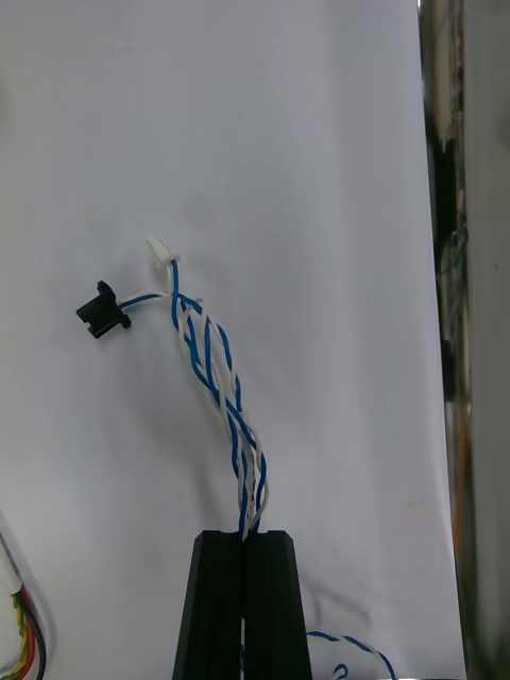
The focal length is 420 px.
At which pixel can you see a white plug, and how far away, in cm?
(159,252), 11.1 cm

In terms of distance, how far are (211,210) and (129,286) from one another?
0.098ft

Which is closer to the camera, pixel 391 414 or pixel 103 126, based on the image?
pixel 103 126

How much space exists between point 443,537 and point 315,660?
6.5 centimetres

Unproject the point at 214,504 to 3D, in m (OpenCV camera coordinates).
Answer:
(-0.010, 0.051, 0.130)

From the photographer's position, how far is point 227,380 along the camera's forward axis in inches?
4.74

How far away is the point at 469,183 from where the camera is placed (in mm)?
104

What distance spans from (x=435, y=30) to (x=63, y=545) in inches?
6.96

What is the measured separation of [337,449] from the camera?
12.8 centimetres

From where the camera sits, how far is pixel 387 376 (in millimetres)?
123

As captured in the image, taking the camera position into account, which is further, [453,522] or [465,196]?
[453,522]

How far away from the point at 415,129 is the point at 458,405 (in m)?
0.078

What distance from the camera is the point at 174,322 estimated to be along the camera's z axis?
116 mm

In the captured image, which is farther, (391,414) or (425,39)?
(391,414)

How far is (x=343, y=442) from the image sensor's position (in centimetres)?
12.7

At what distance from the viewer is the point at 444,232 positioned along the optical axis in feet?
0.370

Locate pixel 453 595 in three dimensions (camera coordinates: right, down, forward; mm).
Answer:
(71, 88, 142)

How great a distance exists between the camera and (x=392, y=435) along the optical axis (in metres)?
0.127

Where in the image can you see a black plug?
[103,310]
